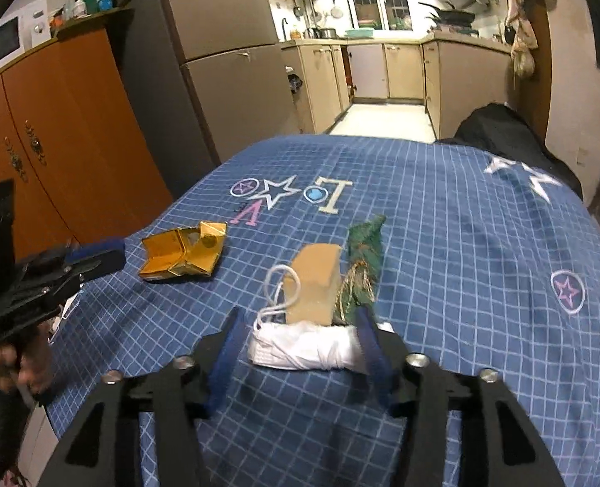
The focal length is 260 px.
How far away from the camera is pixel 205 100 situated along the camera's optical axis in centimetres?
67.5

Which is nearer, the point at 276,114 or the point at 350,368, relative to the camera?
the point at 350,368

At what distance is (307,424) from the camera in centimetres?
11.6

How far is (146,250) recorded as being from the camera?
236 millimetres

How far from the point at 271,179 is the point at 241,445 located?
0.974 ft

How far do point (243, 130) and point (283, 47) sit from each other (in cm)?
76.9

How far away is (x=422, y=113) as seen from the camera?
2.082 metres

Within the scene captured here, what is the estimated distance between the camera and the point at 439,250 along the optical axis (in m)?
0.186

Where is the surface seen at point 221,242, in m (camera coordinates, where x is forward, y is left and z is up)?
(0.227, 0.072, 0.002)

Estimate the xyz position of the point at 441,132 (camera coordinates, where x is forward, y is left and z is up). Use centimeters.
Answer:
(123.7, -83.0, 66.6)

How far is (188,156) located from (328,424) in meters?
0.934

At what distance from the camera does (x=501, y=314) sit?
0.430ft

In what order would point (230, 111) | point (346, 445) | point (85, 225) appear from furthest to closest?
point (230, 111)
point (85, 225)
point (346, 445)

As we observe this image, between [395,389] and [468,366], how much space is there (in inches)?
3.84

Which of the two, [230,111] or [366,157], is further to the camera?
[230,111]

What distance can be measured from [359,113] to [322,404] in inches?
104.15

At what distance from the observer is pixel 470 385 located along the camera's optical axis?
59 millimetres

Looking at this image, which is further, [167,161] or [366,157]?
[167,161]

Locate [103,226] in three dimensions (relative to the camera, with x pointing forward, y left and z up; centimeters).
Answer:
(65.0, 64.1, 6.1)

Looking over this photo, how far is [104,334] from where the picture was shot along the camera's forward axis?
19.0 centimetres

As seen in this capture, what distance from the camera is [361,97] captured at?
8.339 feet

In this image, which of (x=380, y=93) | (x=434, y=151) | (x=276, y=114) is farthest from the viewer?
(x=380, y=93)

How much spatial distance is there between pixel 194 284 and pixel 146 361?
83 mm
